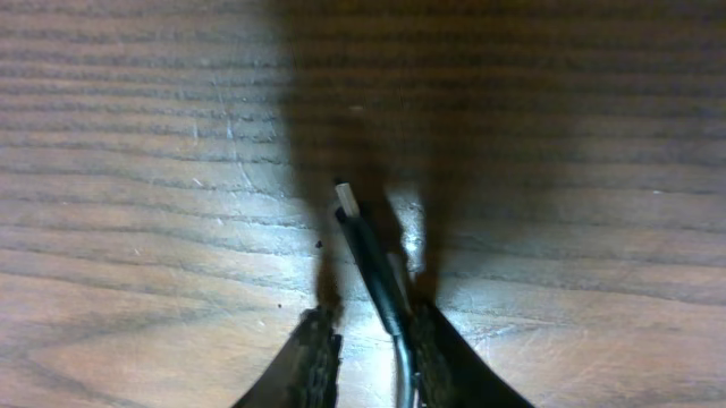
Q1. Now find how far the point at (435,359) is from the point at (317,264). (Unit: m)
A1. 0.04 m

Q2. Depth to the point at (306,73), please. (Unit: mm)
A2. 65 mm

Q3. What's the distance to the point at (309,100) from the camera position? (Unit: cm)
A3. 7 cm

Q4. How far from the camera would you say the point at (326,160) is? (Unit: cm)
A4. 7 cm

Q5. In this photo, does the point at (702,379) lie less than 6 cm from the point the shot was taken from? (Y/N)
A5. N

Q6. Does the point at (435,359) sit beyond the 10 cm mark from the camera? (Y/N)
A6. N

